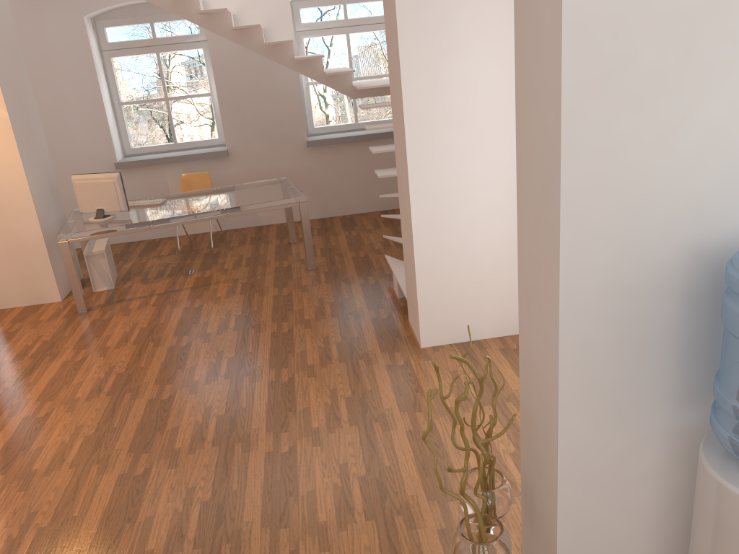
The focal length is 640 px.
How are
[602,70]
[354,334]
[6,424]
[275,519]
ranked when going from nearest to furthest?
[602,70], [275,519], [6,424], [354,334]

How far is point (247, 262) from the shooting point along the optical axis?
22.3 ft

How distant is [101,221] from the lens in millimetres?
5955

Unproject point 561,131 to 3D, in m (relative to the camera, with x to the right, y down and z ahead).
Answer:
(0.50, -0.37, 1.65)

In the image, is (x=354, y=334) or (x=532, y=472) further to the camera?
(x=354, y=334)

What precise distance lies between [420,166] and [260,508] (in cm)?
226

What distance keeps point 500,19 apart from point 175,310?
3.63m

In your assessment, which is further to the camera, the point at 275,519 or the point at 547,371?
the point at 275,519

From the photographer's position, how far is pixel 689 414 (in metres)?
2.01

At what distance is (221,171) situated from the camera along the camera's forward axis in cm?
787

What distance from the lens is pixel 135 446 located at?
375cm

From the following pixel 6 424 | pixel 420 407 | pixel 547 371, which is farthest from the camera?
pixel 6 424

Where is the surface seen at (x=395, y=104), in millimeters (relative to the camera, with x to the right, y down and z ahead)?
(172, -1159, 4292)

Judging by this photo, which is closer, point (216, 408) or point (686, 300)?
point (686, 300)

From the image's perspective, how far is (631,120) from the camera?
1.66 m

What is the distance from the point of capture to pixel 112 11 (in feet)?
24.4

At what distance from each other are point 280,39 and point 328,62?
2.22 meters

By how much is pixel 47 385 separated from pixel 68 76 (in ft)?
14.0

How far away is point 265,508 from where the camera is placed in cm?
314

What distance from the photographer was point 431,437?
3557mm

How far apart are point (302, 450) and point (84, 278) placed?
433 centimetres

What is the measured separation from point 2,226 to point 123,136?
239 cm

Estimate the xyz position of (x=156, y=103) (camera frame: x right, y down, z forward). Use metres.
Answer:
(-3.15, -2.57, 9.48)
